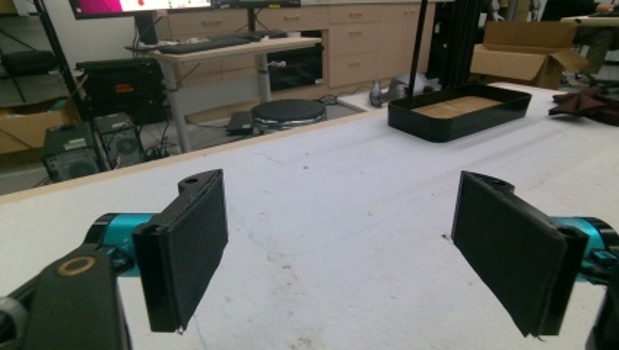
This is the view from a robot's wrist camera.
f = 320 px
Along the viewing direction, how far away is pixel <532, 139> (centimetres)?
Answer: 39.2 centimetres
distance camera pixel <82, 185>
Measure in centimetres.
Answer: 32.0 centimetres
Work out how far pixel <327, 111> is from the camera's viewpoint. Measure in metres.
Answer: 2.647 metres
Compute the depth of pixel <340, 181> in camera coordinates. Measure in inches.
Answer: 12.3 inches
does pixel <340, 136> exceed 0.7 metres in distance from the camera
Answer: No
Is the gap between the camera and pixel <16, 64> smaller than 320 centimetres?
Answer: Yes
